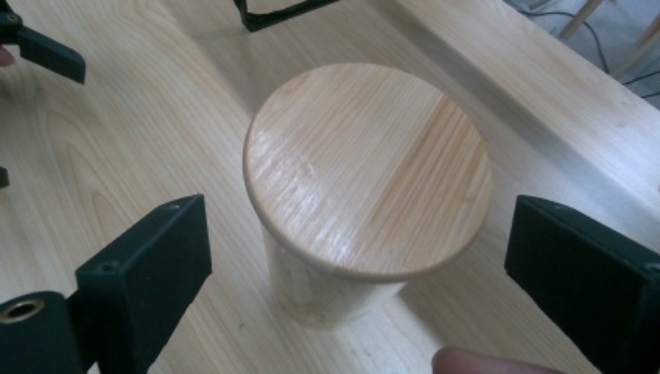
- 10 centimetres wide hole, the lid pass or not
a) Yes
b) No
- a) Yes
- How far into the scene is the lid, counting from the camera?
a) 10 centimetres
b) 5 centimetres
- a) 10 centimetres
